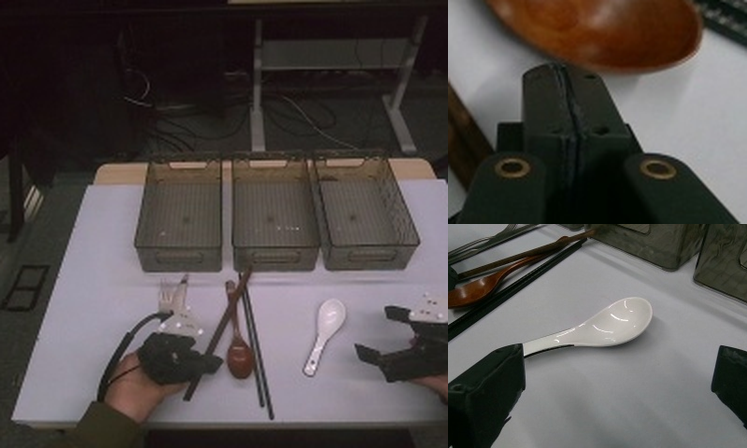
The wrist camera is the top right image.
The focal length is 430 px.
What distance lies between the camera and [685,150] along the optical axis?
0.438 ft

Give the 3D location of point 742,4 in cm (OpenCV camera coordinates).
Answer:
(4.9, -3.8, 15.7)

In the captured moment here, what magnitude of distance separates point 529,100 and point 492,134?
0.028 m

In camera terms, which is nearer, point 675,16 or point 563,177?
point 563,177

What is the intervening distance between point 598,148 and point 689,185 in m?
0.017

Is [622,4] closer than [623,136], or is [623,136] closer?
[623,136]

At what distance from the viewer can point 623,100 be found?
0.131 metres

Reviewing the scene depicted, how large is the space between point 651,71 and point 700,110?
0.097 ft

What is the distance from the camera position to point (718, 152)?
13.8 centimetres

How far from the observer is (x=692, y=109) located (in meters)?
0.140

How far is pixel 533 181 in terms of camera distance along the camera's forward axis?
0.066 meters

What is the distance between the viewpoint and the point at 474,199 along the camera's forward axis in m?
0.061

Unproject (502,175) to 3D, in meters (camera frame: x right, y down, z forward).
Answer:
(-0.015, 0.010, 0.067)

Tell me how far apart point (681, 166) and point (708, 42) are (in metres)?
0.087

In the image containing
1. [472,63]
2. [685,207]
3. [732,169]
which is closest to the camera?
[685,207]

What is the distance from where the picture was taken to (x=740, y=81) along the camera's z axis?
15.1 centimetres

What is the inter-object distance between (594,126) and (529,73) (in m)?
0.032

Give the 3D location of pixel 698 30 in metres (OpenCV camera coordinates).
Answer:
(0.028, -0.023, 0.124)

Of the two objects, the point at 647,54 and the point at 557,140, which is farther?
the point at 647,54

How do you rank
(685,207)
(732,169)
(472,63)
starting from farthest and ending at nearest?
(732,169) > (472,63) > (685,207)

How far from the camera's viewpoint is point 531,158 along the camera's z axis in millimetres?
72

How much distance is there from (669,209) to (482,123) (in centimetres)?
6.3

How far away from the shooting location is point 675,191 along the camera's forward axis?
0.224 feet
